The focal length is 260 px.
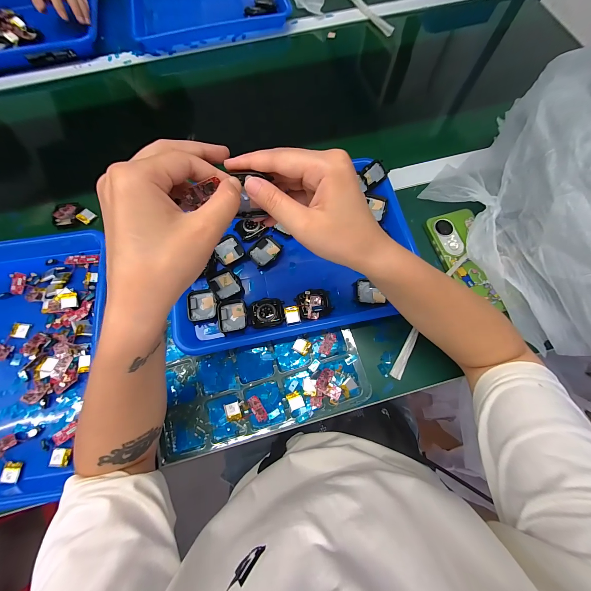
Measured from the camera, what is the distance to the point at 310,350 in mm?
336

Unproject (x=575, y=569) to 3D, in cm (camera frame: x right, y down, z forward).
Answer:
(15.6, 15.3, 14.4)

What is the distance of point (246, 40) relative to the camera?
21.44 inches

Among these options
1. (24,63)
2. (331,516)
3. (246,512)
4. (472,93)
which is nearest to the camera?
(331,516)

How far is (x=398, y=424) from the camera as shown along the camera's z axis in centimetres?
43.0

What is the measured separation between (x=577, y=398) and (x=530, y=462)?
1.884ft

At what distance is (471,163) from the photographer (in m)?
0.399

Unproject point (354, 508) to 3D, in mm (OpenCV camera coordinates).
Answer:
(57, 209, 253)

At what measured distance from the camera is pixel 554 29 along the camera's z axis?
52.1 cm

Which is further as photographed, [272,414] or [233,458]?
[233,458]

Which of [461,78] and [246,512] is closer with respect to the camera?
[246,512]

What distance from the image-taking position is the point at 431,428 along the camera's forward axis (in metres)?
0.701

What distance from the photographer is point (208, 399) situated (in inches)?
12.69

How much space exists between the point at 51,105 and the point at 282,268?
3.856 ft

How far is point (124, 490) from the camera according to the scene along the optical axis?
8.59 inches

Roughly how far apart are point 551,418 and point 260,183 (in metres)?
0.293

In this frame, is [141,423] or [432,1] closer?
[141,423]

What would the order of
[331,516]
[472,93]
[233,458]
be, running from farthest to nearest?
[472,93]
[233,458]
[331,516]

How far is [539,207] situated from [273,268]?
0.348 m

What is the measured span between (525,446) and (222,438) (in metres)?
0.295

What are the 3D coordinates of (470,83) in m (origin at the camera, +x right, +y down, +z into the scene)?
(0.487, -0.590, 0.718)

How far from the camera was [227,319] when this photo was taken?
0.334 m

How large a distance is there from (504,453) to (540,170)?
1.082 ft
